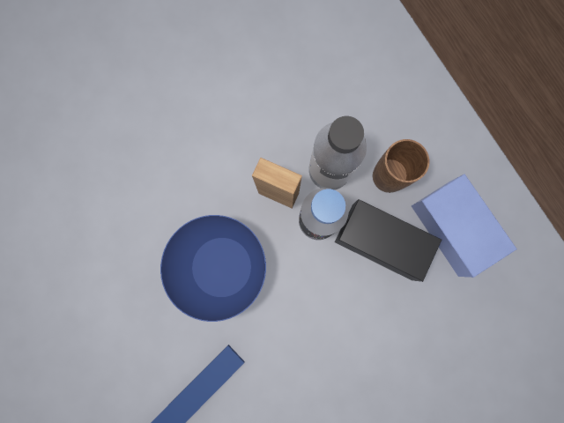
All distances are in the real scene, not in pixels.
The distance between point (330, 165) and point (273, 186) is 58 mm.
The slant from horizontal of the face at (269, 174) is 0 degrees.
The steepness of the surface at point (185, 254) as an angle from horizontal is 60 degrees.
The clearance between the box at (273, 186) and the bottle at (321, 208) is 11 mm.
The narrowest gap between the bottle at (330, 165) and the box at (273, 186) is 22 mm.
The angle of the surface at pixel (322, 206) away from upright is 90 degrees.
